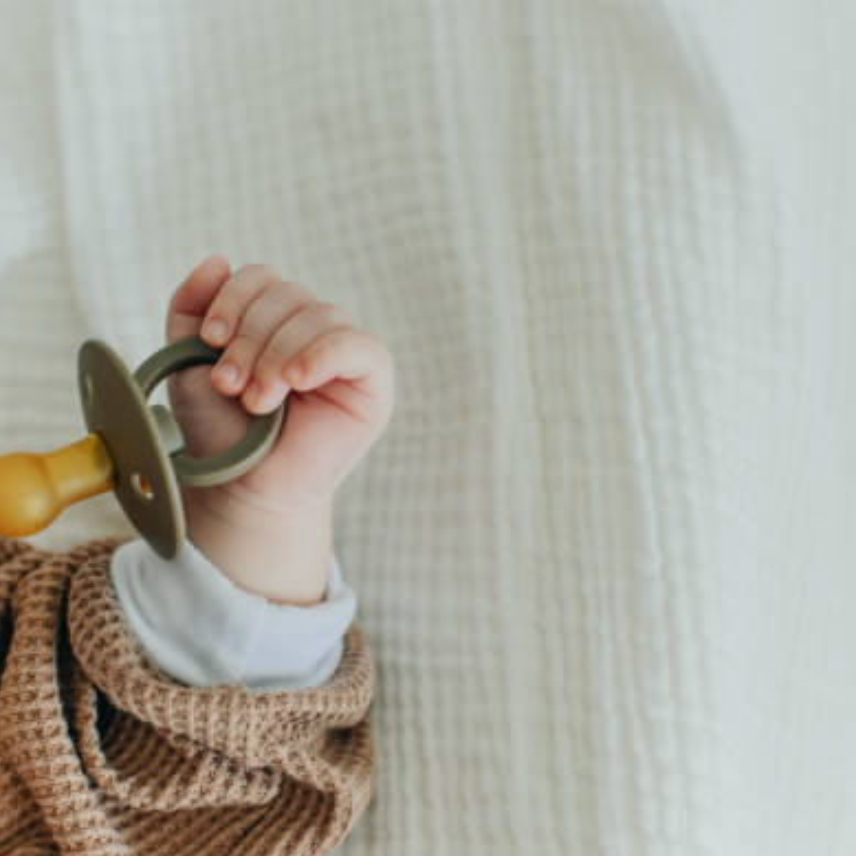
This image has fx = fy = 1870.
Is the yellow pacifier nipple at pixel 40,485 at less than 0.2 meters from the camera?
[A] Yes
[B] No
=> B
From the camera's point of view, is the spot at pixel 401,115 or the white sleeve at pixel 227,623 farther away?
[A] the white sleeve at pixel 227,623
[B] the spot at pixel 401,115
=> B
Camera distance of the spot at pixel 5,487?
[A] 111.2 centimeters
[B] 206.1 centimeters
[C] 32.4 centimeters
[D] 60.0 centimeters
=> C
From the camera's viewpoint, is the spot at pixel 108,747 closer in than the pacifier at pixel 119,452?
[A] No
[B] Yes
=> A
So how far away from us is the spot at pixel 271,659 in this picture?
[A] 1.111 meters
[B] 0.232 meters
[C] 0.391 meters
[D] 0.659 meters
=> C
